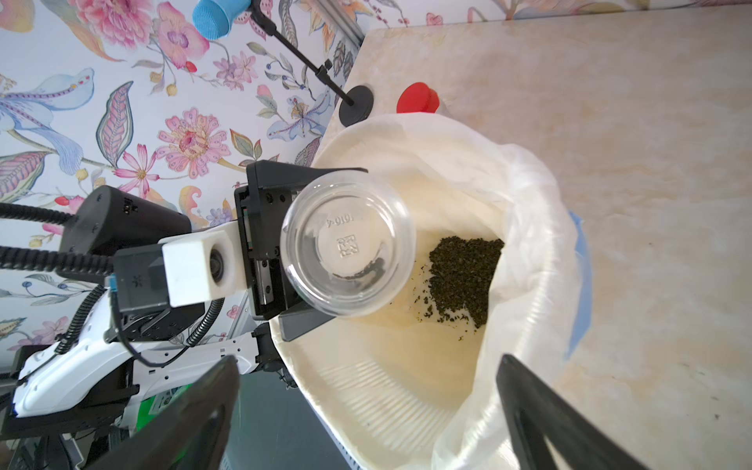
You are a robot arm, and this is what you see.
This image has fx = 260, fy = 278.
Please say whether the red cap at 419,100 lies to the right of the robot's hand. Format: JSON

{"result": true}

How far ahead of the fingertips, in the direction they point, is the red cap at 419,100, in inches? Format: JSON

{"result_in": 16.3}

